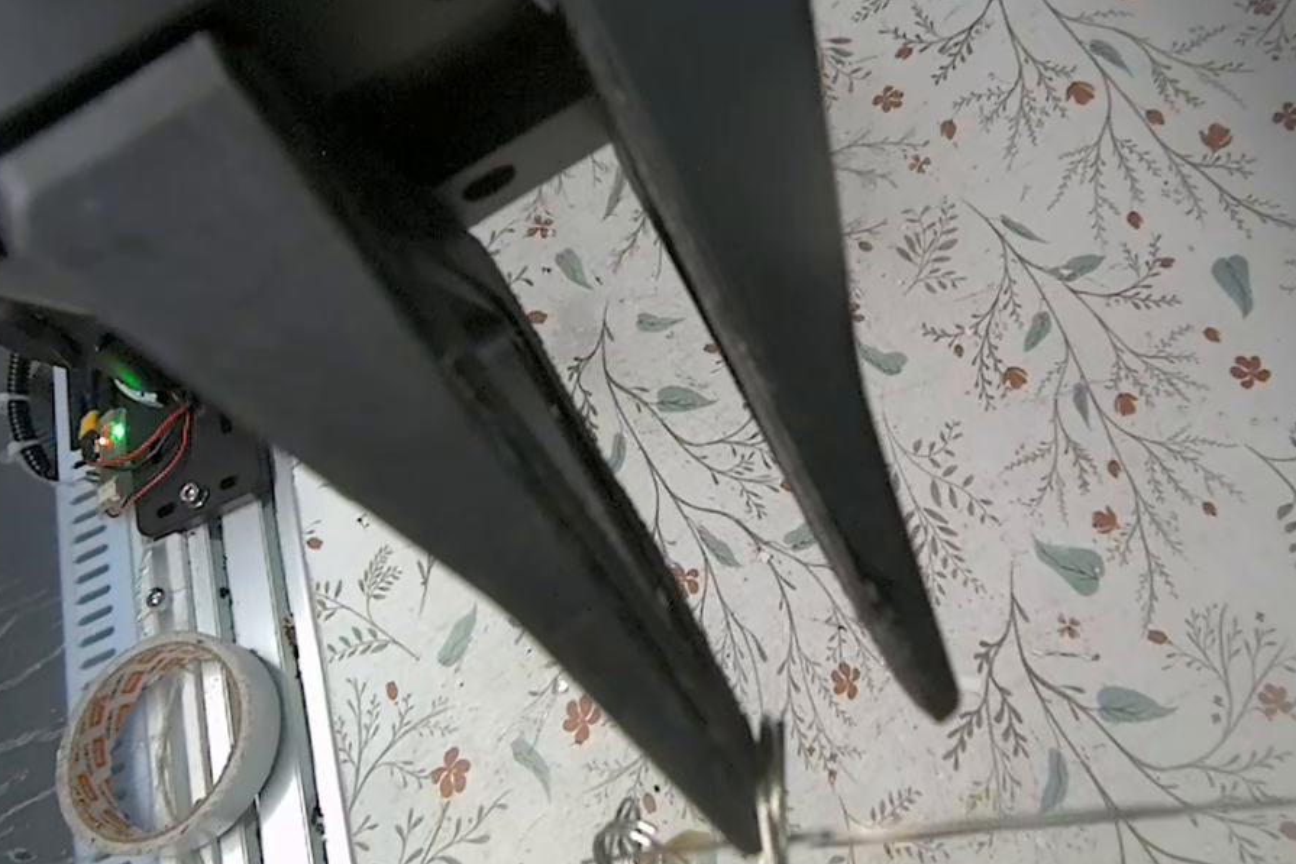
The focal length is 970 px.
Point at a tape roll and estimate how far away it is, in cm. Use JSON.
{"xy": [175, 651], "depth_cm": 46.8}
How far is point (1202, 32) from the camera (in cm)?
54.2
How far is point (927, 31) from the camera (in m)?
0.568
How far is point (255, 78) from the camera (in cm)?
7.2
